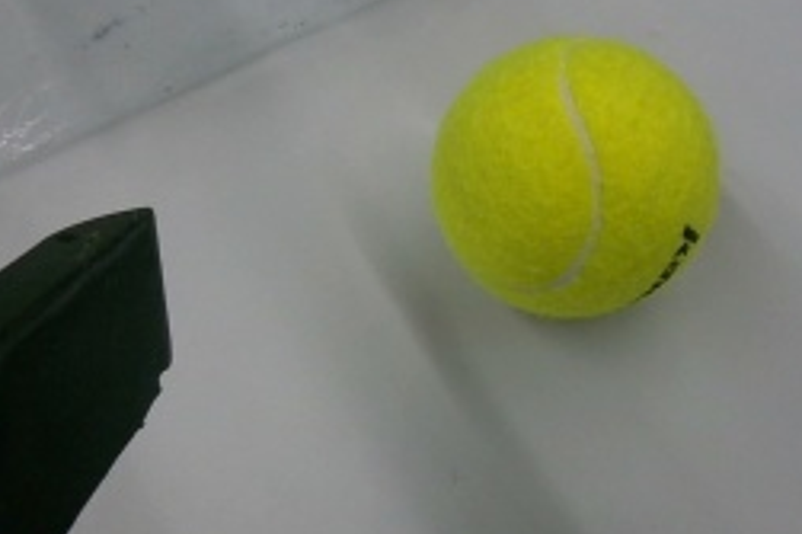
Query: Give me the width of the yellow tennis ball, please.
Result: around 61 mm
